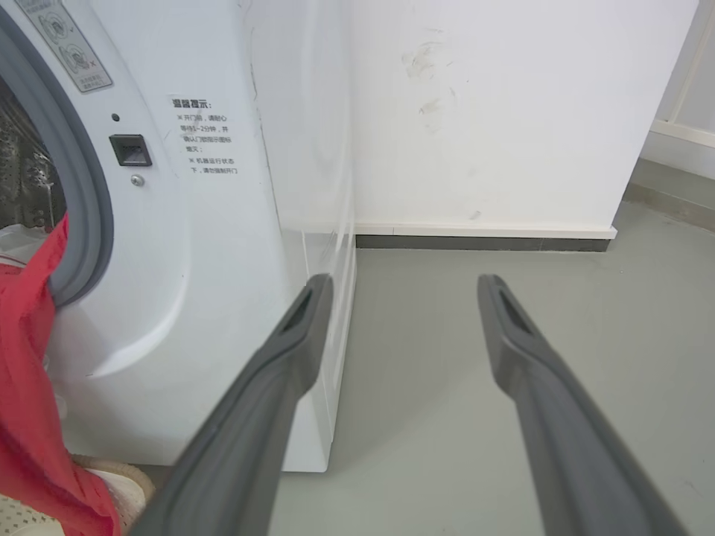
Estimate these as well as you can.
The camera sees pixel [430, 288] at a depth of 86.5 cm.
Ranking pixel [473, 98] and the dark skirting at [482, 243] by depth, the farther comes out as the dark skirting at [482, 243].
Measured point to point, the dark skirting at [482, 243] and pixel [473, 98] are 36.8 cm apart.
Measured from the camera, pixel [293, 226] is 31.6 cm away.
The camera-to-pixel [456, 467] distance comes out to 54.1 cm.
